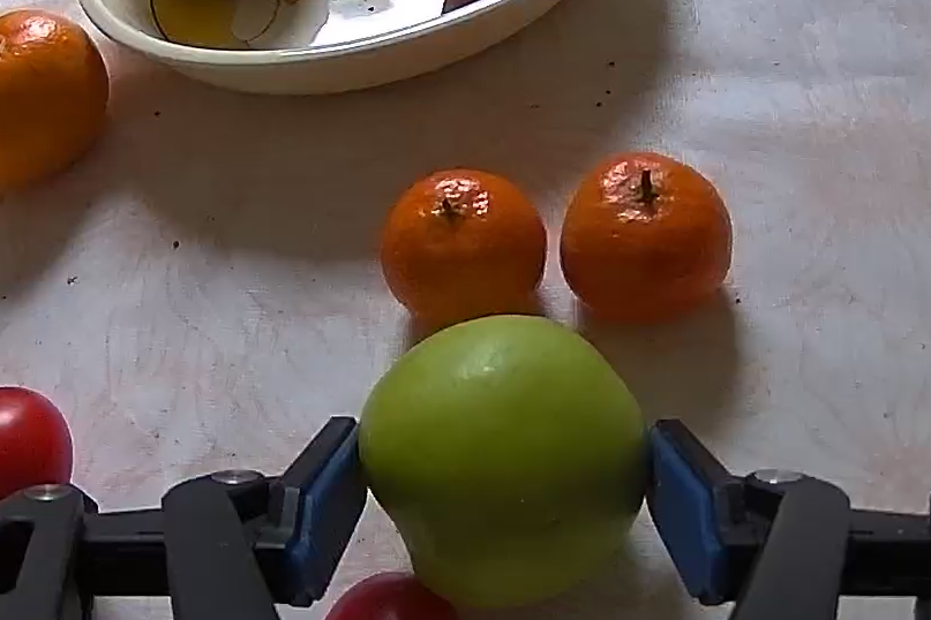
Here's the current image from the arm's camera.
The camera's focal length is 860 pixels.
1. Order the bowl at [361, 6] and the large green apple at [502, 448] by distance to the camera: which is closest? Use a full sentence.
For the bowl at [361, 6] versus the large green apple at [502, 448], closer to the camera is the large green apple.
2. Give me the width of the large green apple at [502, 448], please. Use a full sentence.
Side to side, the width of the large green apple at [502, 448] is about 0.041 m.
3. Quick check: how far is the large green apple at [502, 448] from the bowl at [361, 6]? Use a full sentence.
The estimated distance from the bowl at [361, 6] to the large green apple at [502, 448] is 0.188 m.
